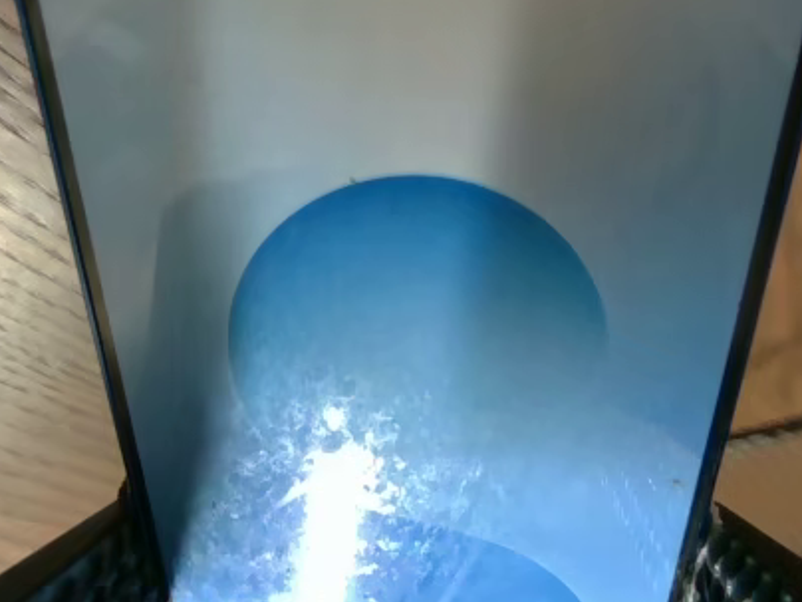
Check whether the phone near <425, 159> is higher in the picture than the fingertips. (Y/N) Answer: Y
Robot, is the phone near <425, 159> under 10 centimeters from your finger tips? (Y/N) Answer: Y
